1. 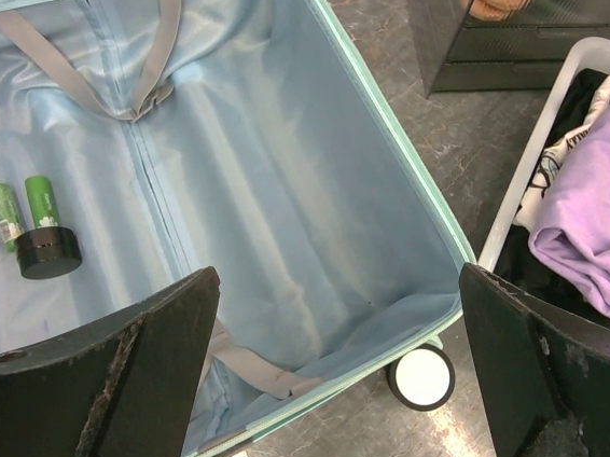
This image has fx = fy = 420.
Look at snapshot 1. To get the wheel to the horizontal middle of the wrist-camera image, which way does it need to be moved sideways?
Left
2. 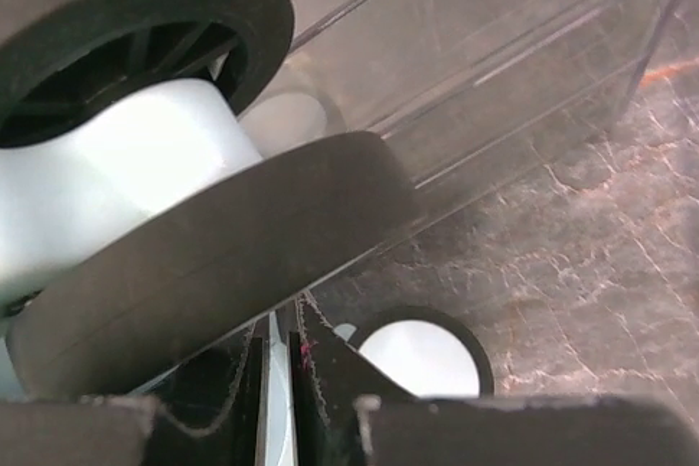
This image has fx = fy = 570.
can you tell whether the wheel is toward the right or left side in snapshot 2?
Left
